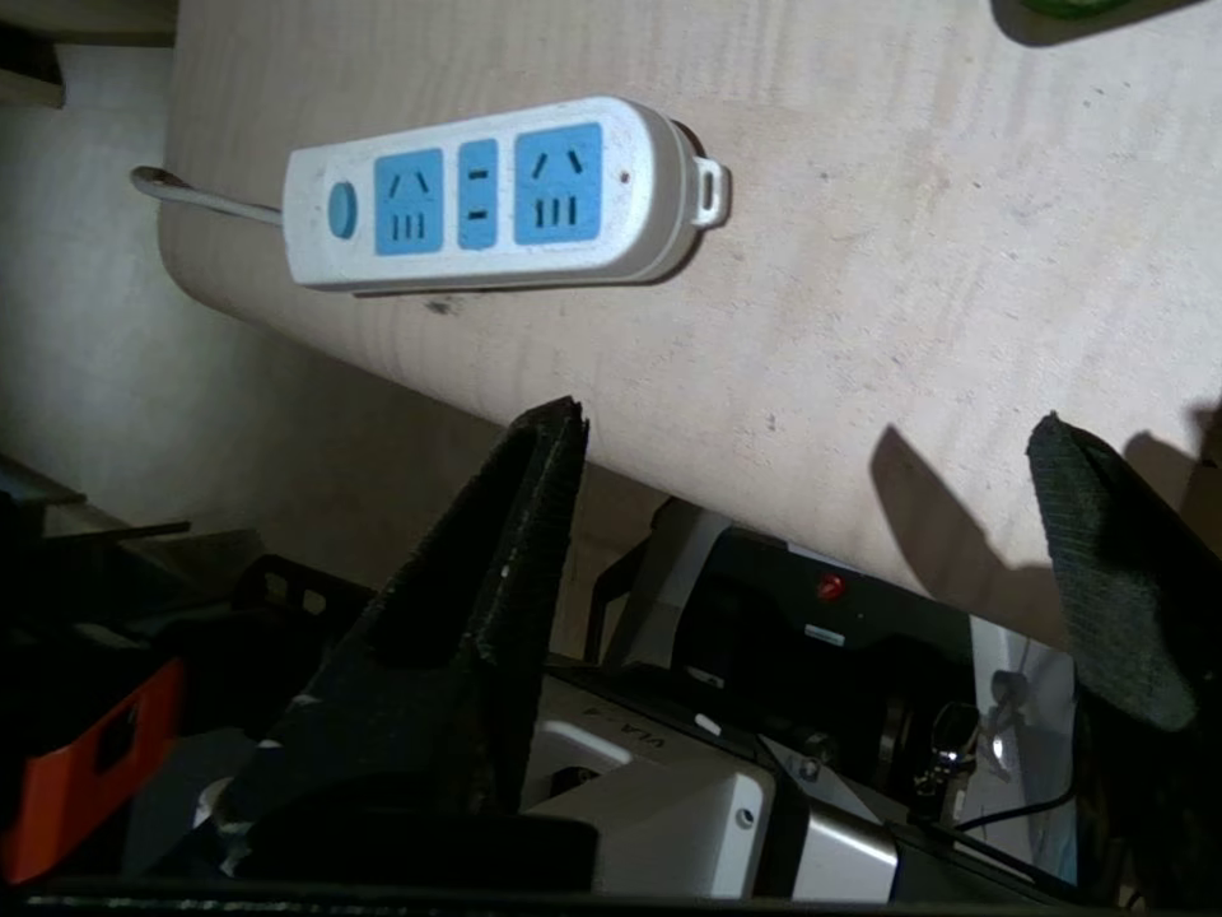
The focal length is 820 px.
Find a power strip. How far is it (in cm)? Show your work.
Location: (555, 195)
Edges: (502, 113), (508, 285)
Span in pixels = sqrt((508 - 502)^2 + (285 - 113)^2) = 172 px
True span: about 5.3 cm
Distance from the camera = focal length * true span / span in pixels = 820 * 5.3 / 172 = 25.3 cm
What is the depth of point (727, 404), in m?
0.257
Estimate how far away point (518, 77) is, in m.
0.295
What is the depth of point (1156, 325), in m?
0.197
